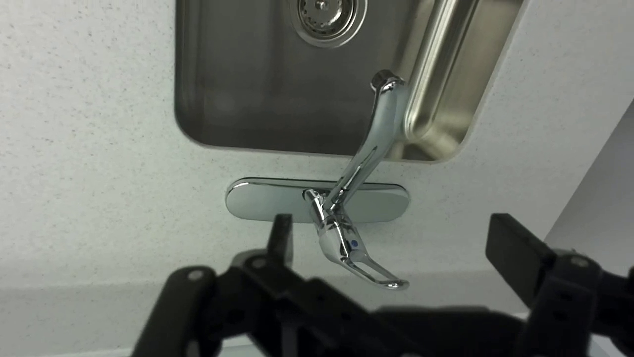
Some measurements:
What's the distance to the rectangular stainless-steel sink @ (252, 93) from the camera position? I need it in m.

Around 0.537 m.

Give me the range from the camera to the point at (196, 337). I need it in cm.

8.8 cm, roughly.

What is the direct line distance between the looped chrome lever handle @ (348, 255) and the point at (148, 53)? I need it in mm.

roughly 290 mm

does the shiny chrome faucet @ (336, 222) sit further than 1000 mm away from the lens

No

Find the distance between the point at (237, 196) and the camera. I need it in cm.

Somewhere near 45.5 cm.

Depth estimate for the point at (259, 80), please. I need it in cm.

Around 53.2 cm.

